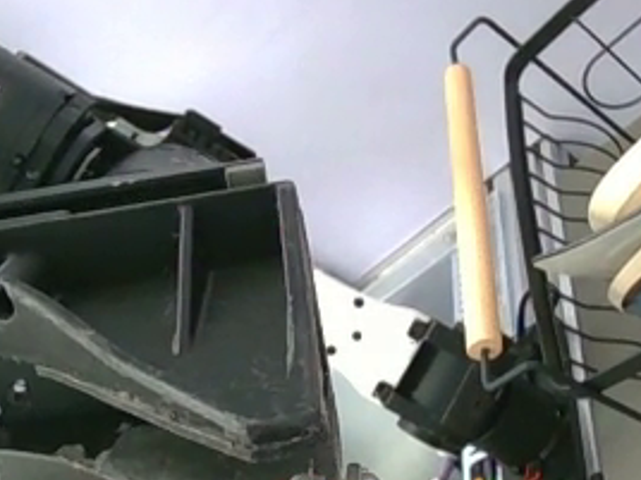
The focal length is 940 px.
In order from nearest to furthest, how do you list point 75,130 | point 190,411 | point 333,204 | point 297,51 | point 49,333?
point 190,411 < point 49,333 < point 75,130 < point 297,51 < point 333,204

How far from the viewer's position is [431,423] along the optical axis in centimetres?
60.6

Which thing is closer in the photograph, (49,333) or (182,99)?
(49,333)

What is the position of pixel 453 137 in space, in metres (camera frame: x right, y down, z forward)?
(0.085, -0.065, 0.609)

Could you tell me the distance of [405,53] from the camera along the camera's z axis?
2.699 feet

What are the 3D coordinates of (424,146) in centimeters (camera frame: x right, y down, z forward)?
(9.8, -8.6, 89.4)

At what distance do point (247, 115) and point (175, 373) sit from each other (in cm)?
72.0

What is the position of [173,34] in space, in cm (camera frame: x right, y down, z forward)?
(-12.3, -17.0, 81.9)

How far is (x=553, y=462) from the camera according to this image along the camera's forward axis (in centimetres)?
66.3

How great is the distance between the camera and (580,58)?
2.637ft

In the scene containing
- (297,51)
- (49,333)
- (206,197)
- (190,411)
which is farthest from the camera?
(297,51)

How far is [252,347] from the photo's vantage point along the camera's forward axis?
17.3cm

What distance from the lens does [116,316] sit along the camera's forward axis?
0.651 ft

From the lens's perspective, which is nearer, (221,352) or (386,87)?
(221,352)

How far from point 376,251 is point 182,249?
0.794m

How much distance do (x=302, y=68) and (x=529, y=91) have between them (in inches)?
7.85

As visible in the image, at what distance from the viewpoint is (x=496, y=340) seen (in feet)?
1.595

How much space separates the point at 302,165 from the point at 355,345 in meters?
0.330

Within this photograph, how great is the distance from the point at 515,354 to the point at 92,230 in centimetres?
44.8

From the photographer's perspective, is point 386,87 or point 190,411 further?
point 386,87

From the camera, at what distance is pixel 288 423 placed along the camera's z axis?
14.8cm

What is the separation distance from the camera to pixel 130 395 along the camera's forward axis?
0.173 metres

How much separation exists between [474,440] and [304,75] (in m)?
0.368
